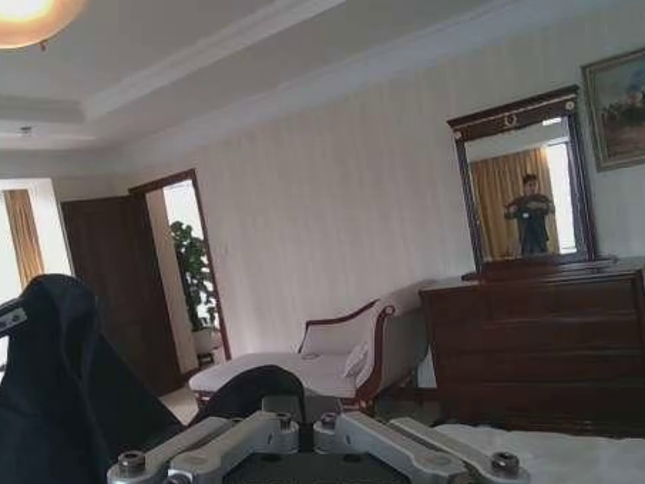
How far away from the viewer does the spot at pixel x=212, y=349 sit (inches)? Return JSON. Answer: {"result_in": 232.0}
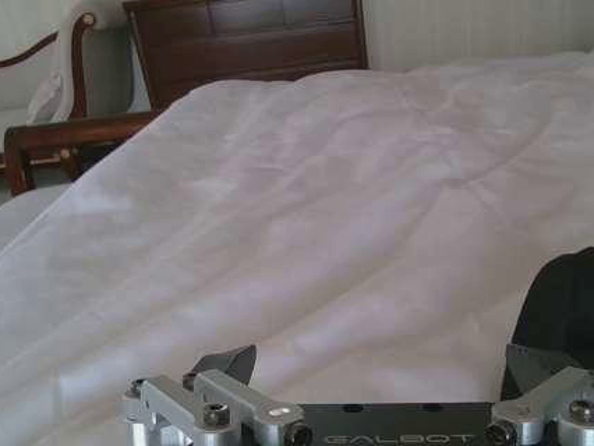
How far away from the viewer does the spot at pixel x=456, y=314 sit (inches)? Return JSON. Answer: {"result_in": 13.4}
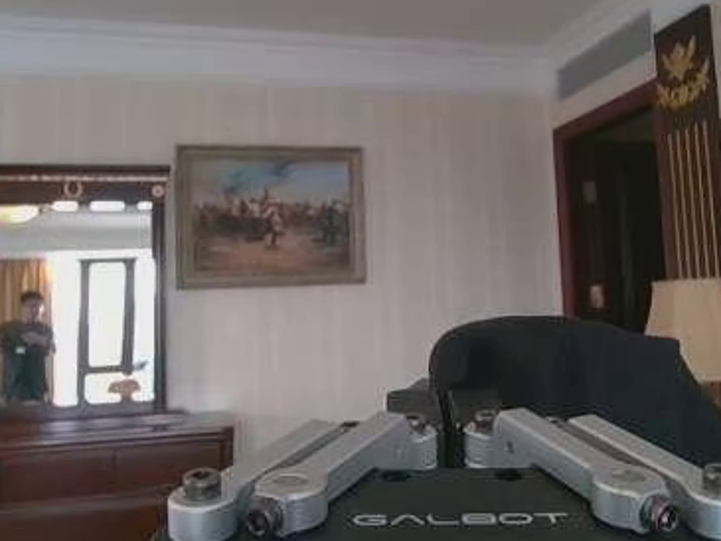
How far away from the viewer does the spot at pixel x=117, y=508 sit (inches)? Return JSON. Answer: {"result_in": 105.7}
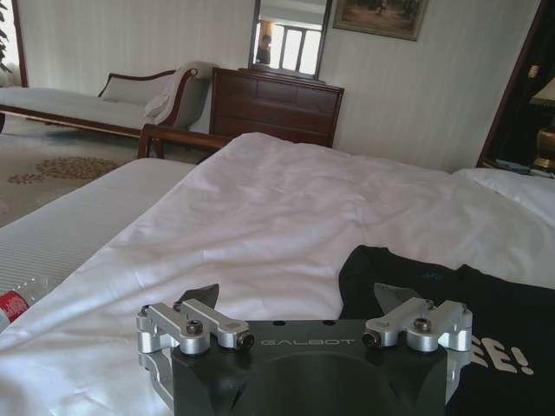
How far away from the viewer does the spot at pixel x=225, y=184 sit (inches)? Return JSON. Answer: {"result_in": 36.5}
